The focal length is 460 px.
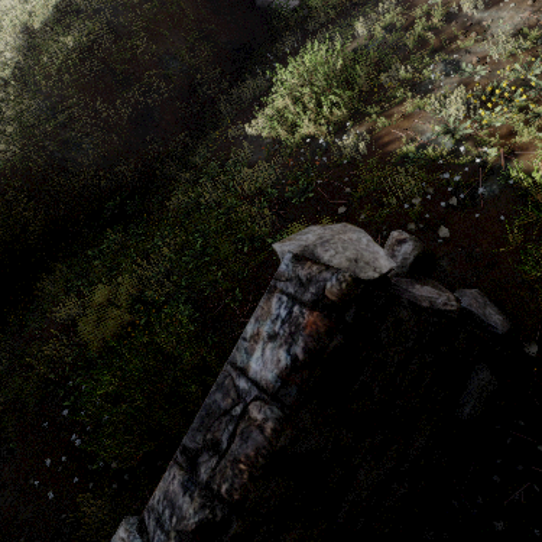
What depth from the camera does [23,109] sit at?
22.0 feet

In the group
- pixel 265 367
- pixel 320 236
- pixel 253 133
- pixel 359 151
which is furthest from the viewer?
pixel 253 133

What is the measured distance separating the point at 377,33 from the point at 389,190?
3.11m

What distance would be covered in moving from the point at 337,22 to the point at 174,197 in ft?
14.0

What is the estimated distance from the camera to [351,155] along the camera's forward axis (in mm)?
5609

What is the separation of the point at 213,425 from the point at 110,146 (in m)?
6.21

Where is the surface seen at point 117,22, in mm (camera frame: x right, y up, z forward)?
(-2473, 4022, 6902)

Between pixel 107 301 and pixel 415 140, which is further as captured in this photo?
pixel 107 301

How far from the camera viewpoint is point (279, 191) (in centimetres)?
589

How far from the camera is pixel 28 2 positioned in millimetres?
7359

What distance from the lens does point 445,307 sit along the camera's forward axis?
2666 millimetres

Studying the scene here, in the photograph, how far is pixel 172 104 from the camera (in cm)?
732

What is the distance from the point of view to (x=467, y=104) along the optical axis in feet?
17.2

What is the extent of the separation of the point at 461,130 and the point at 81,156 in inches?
212

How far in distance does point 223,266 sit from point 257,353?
11.2 ft

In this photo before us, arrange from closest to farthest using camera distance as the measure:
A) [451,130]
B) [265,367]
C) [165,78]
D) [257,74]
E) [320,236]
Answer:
[265,367], [320,236], [451,130], [165,78], [257,74]

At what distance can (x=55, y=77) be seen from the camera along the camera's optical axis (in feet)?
22.4

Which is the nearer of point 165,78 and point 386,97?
point 386,97

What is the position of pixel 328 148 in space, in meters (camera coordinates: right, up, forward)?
(0.75, 1.62, 5.92)

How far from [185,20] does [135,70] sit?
123 centimetres

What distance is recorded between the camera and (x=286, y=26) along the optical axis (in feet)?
26.9

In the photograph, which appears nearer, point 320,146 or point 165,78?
point 320,146

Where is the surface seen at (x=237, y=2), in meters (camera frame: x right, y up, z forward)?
(-0.58, 4.81, 7.68)
